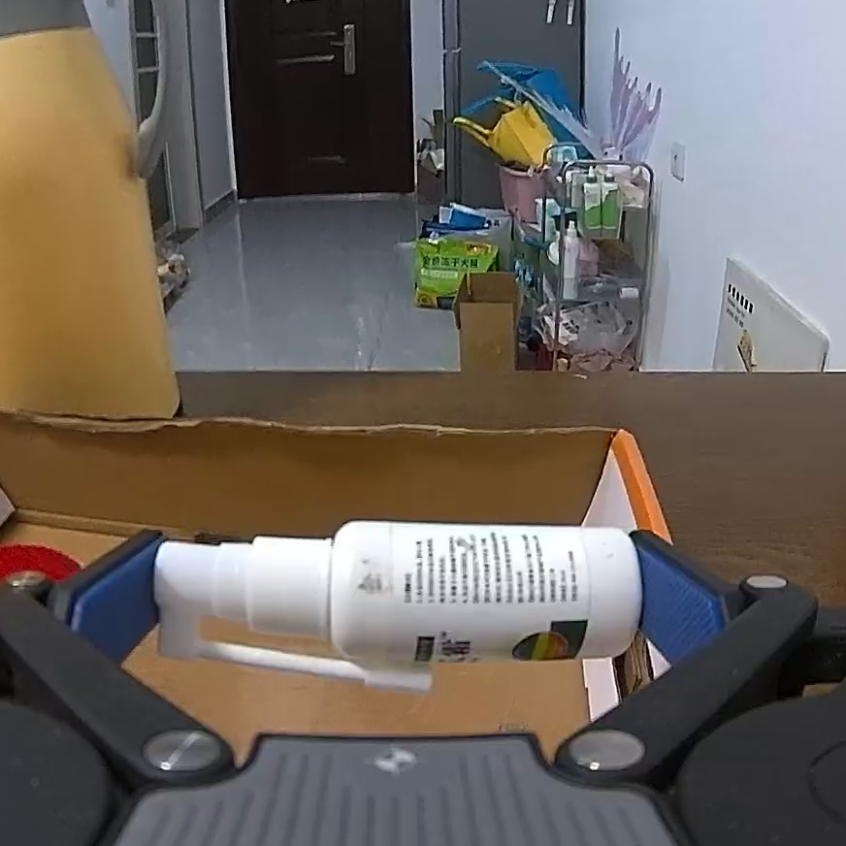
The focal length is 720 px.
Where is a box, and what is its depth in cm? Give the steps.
Position in the image: (490, 296)
Endpoints: (456, 321), (518, 321)
Apparent size = 518 - 456 = 62 px
Real size ≈ 17.6 cm
Distance from the camera = focal length * real size / apparent size = 720 * 17.6 / 62 = 204.4 cm
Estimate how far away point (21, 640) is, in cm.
7.0
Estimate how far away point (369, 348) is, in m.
2.490
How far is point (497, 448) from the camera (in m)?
0.292
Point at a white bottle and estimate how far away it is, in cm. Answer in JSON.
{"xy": [404, 599], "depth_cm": 11.7}
